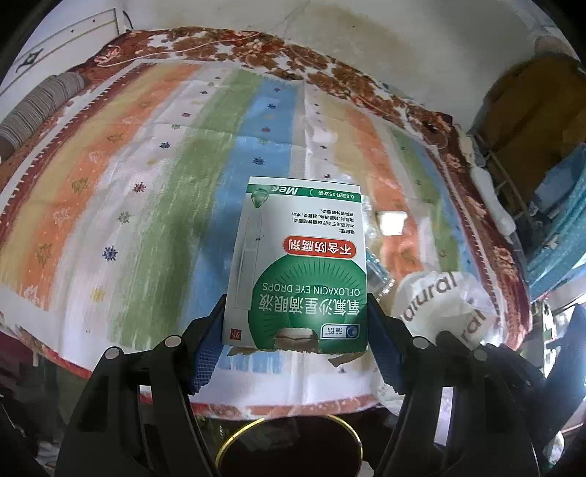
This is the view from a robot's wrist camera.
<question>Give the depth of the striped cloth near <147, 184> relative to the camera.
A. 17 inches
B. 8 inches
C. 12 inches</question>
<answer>C.</answer>
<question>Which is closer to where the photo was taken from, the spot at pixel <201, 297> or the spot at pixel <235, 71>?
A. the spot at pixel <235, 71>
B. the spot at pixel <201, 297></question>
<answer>B.</answer>
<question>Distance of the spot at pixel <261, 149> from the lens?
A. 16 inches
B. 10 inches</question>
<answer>A.</answer>
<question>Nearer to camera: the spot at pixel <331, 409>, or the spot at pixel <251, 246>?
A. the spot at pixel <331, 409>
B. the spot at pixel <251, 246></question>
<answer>B.</answer>
